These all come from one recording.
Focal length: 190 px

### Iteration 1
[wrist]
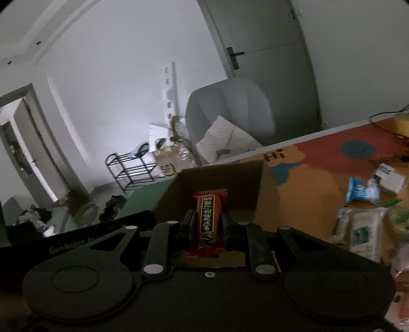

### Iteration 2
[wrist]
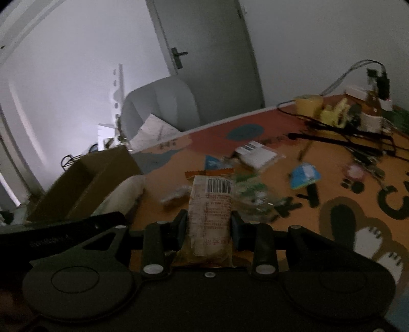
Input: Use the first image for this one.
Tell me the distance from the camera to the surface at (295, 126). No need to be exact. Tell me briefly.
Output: 1.8m.
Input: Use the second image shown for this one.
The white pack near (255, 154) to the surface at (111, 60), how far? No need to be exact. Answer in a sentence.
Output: It's about 1.9m.
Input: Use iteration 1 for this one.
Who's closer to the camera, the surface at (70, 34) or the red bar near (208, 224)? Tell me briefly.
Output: The red bar near (208, 224).
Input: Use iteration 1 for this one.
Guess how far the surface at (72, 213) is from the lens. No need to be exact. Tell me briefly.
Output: Approximately 2.2m.
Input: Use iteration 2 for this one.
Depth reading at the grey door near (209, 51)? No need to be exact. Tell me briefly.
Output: Depth: 1.6m.
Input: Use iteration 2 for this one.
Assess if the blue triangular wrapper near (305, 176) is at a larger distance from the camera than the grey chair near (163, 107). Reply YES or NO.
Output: NO
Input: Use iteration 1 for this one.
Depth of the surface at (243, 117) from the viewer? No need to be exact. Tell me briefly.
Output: Depth: 1.0m.
